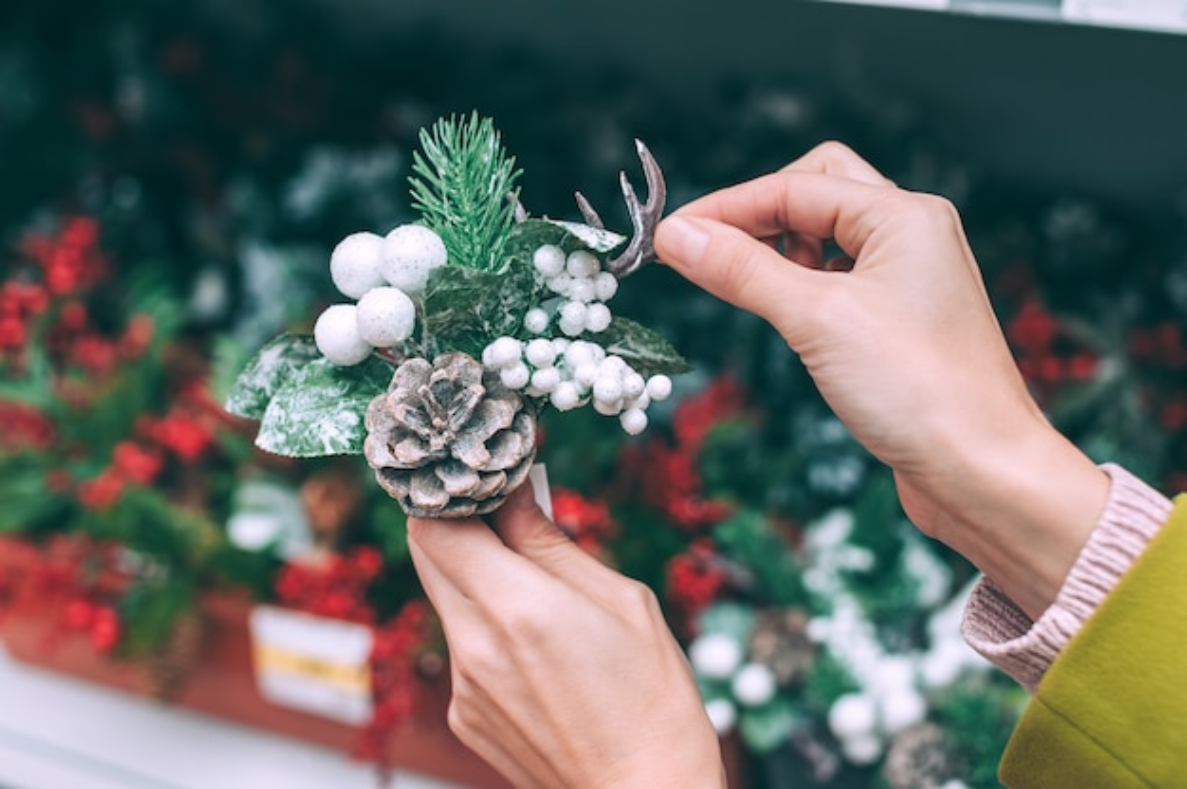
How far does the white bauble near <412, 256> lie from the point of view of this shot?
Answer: ~53.0 centimetres
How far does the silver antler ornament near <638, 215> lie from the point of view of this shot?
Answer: ~55.9 centimetres
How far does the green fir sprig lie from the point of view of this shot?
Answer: ~53.7 centimetres
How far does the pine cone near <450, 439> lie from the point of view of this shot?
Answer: ~52.4 centimetres
